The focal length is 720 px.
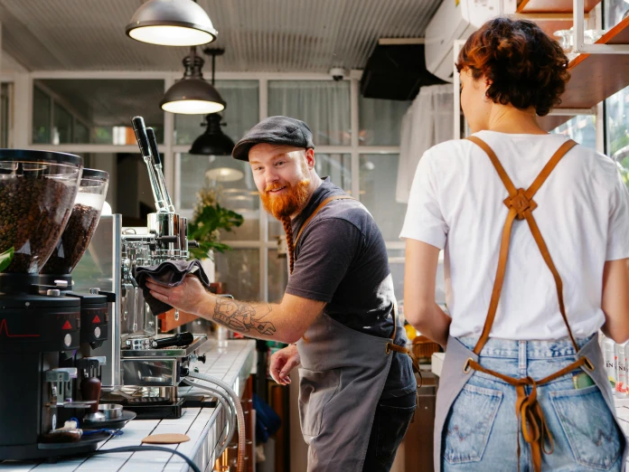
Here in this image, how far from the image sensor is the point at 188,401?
6.06 feet

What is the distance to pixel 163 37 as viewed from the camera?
132 inches

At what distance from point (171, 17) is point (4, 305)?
200 centimetres

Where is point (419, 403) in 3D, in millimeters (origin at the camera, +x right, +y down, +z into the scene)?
(534, 850, 3655)

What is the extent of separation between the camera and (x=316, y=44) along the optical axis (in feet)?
19.3

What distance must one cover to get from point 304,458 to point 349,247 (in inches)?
128

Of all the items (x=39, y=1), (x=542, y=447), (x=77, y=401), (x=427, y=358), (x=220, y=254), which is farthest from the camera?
(x=220, y=254)

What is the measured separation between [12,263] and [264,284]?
5.18 metres

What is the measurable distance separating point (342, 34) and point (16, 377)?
478cm

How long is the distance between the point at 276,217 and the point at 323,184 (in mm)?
156

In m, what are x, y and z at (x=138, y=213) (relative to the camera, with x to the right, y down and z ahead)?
(-1.58, -0.20, 6.53)

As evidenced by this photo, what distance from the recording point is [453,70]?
15.3 ft

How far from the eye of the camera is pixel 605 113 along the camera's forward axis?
278 centimetres

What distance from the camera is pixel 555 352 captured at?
3.73 ft

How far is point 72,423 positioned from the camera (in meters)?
1.35

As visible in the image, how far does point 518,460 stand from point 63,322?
823 mm

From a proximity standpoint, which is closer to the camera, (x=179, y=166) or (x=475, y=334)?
(x=475, y=334)

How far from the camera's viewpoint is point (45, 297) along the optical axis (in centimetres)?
133

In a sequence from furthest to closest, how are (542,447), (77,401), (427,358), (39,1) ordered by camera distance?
(39,1) → (427,358) → (77,401) → (542,447)

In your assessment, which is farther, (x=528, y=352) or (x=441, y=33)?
(x=441, y=33)

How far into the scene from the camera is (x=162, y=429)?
160 centimetres

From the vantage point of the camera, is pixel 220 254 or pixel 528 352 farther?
pixel 220 254

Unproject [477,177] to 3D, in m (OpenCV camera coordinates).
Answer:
(0.27, -0.10, 1.18)
